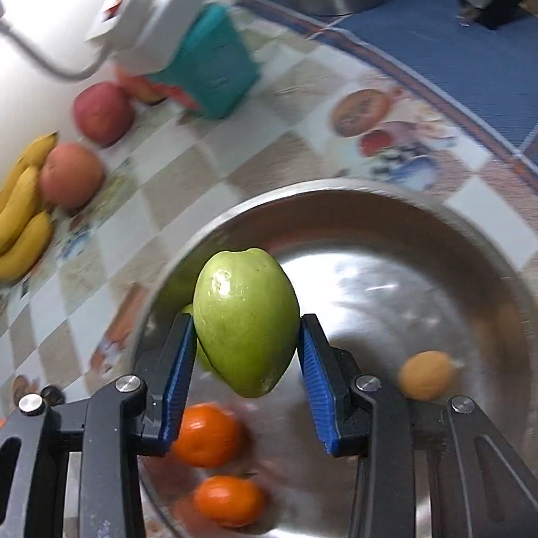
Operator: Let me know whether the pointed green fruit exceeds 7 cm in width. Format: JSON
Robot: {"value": false}
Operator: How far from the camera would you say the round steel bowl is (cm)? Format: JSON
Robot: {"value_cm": 12.0}
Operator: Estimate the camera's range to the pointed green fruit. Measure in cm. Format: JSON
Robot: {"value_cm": 10.1}
